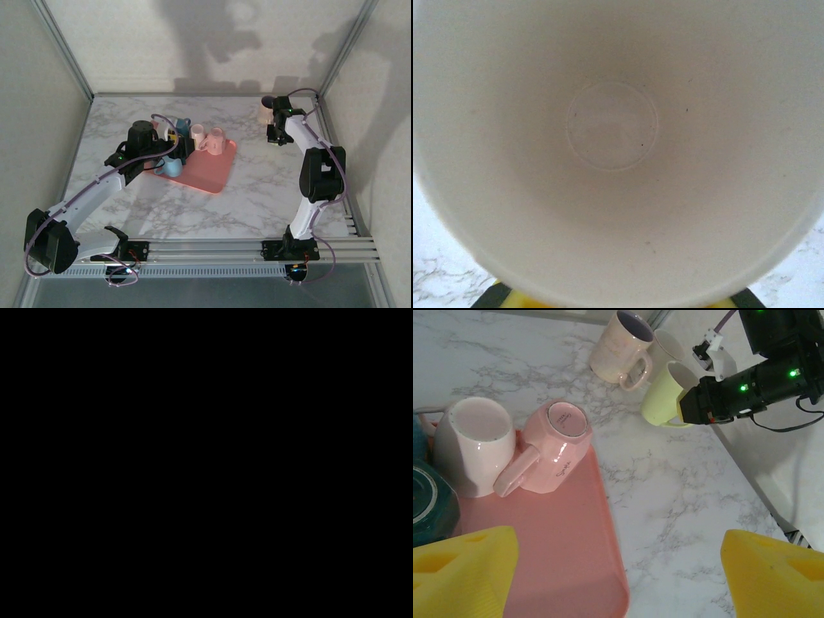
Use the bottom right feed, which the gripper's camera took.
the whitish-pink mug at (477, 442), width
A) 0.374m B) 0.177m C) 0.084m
C) 0.084m
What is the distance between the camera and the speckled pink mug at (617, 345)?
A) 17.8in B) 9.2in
A) 17.8in
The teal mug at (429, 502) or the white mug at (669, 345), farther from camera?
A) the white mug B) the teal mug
A) the white mug
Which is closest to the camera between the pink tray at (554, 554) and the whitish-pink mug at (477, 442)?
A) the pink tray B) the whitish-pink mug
B) the whitish-pink mug
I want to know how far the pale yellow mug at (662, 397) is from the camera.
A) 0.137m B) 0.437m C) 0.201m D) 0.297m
B) 0.437m
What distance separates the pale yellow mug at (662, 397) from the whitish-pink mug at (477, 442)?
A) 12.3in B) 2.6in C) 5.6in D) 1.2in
A) 12.3in
